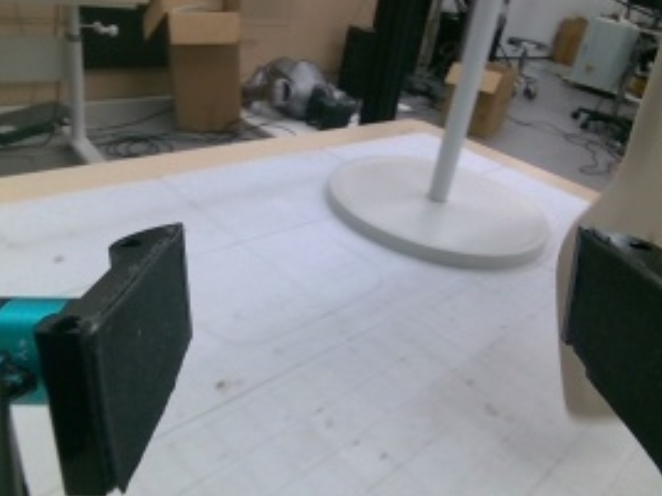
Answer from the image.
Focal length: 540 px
The range from the camera to the point at (258, 388) is 28.2 centimetres.
The distance between the lens and the point at (72, 472) is 6.9 centimetres.
In camera coordinates, the point at (45, 149) has a depth of 203.8 centimetres.
From the lens, the spatula blade near (650, 183) is about 22.5 centimetres away.
